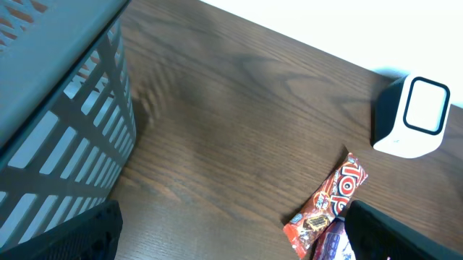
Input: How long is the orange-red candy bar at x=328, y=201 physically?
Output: approximately 16.3 cm
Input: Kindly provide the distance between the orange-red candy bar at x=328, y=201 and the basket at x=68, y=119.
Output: approximately 33.7 cm
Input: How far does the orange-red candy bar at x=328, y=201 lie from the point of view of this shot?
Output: approximately 34.7 cm
